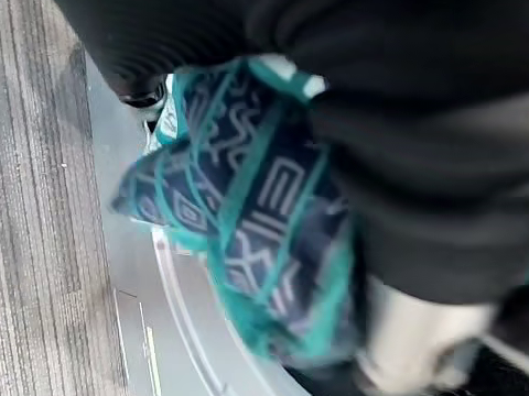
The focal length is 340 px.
Question: What's the camera's distance to point (314,91)?
Answer: 0.073 m.

Question: How much distance separates the camera from point (22,221)?
Answer: 0.440 m.

Question: Range to point (462,257)?
Answer: 0.063 m.

Question: Camera distance of point (317,63)?
Answer: 0.062 m.

Question: Depth of point (321,127) from the viewer?
Answer: 0.069 m.

